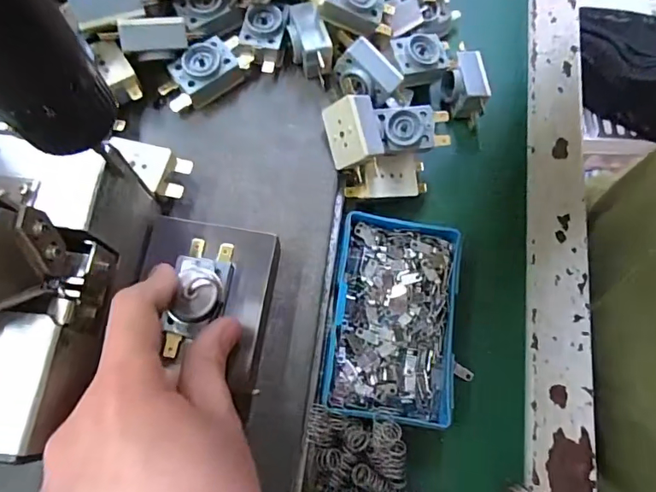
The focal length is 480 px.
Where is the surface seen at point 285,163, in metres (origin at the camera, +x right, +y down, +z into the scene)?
(-0.026, -0.051, 0.294)

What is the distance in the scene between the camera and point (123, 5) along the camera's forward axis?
0.898ft

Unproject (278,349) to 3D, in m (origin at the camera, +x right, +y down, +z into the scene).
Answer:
(-0.027, 0.057, 0.267)

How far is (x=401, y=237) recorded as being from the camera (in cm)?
30.0

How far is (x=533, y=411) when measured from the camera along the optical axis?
0.287 metres

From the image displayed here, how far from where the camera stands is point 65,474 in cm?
15.8

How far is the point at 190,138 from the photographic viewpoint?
0.971 ft

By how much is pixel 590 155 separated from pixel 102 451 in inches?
25.03

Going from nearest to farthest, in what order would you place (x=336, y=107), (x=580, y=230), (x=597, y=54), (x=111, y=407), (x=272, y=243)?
(x=111, y=407) < (x=272, y=243) < (x=336, y=107) < (x=580, y=230) < (x=597, y=54)

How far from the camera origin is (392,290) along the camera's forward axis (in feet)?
0.973

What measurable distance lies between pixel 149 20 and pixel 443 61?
0.185 meters

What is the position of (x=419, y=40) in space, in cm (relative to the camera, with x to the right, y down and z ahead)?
(6.0, -13.4, 31.1)

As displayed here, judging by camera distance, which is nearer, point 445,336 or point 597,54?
point 445,336

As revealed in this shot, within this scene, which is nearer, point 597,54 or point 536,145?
point 536,145

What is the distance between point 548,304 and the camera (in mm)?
306

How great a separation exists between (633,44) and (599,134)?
0.106 meters

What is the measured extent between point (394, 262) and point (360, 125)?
0.086m

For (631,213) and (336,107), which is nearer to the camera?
(336,107)

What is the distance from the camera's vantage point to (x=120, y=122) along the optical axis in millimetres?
284

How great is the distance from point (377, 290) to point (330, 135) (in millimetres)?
100

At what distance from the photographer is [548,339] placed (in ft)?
0.983

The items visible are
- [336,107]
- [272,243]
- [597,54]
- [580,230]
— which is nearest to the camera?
[272,243]

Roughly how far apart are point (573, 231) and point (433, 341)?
0.125 meters
